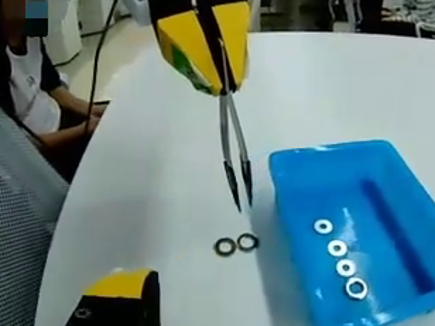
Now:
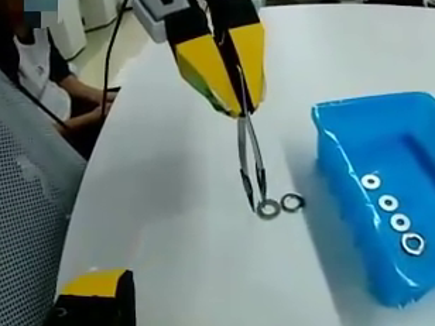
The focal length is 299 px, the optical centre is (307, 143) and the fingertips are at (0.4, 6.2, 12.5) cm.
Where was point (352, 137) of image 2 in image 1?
[308, 183]
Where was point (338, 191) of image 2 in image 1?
[289, 234]
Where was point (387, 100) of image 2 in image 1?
[345, 149]
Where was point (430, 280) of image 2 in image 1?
[368, 323]
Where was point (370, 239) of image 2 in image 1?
[313, 283]
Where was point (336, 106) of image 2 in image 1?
[292, 154]
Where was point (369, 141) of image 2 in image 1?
[325, 187]
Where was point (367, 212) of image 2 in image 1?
[315, 256]
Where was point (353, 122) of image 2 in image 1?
[310, 169]
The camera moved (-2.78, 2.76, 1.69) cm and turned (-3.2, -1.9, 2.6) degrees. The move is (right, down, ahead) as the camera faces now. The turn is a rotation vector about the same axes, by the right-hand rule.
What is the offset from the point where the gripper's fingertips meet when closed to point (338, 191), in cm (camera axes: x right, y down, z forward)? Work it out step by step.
In image 1: (289, 234)
Lens distortion: small
Corrected for the turn = (289, 234) rotated by (3.2, 1.9, -2.6) degrees = (303, 216)
Disparity in x = 303 − 338 = -35 px
Pixels from centre = 303 − 307 = -4 px
Depth = (focal length × move right − pixels from centre × move ahead) ÷ disparity = (299 × (-2.78) − (-4) × 1.69) ÷ (-35) = (-831.22 − (-6.76)) ÷ (-35) = -824.46 ÷ (-35) = 23.6 cm
Right of the camera = (x − centre x) × depth ÷ focal length = (338 − 307) × 23.6 ÷ 299 = 2.4 cm
Down from the camera = (y − centre y) × depth ÷ focal length = (191 − 143) × 23.6 ÷ 299 = 3.8 cm
From the fingertips = (right, down, depth) − fingertips = (2.4, 3.8, 23.6) − (0.4, 6.2, 12.5) = (2.0, -2.4, 11.1) cm
Would closing now pinch that exact spot? no
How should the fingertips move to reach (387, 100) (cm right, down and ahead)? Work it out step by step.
In image 1: (345, 149)
Lens distortion: too large to triangulate
Estimated depth ≈ 26.8 cm
Right of the camera ≈ 7.4 cm
Down from the camera ≈ -4.0 cm
From the fingertips = (right, down, depth) − fingertips = (7.4, -4.0, 26.8) − (0.4, 6.2, 12.5) = (7.0, -10.2, 14.3) cm
Would closing now pinch that exact spot? no
